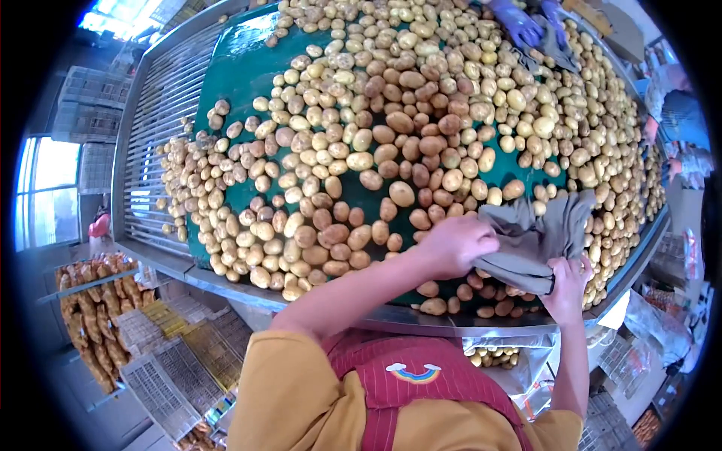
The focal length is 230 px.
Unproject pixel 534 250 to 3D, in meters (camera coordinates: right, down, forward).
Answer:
(0.366, 0.045, 0.413)

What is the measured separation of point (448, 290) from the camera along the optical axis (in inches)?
18.11

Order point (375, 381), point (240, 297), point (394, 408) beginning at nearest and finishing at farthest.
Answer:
point (394, 408)
point (375, 381)
point (240, 297)

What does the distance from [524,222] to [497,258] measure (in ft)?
0.550

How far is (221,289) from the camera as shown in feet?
1.530

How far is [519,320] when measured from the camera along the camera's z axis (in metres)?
0.431

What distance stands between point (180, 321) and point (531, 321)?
92.09 inches

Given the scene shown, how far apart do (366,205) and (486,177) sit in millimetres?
270

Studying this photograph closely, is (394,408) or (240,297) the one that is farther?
(240,297)

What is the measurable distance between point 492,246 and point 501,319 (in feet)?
0.805

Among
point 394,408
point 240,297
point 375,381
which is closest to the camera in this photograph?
point 394,408

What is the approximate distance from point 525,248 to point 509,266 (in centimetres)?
14.9

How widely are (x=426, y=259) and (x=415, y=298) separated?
0.199m

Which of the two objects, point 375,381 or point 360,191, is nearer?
point 375,381

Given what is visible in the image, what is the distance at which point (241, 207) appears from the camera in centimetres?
52.7

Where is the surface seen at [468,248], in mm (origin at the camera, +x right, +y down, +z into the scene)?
(142, 27, 307)

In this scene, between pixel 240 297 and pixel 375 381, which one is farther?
pixel 240 297

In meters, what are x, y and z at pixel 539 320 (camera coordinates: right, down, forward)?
(0.427, 0.226, 0.424)

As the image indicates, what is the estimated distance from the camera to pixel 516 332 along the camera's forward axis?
1.331 feet

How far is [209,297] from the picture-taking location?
5.619 ft

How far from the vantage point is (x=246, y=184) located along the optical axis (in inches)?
20.12

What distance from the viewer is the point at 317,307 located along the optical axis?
312mm

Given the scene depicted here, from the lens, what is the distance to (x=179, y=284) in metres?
1.899
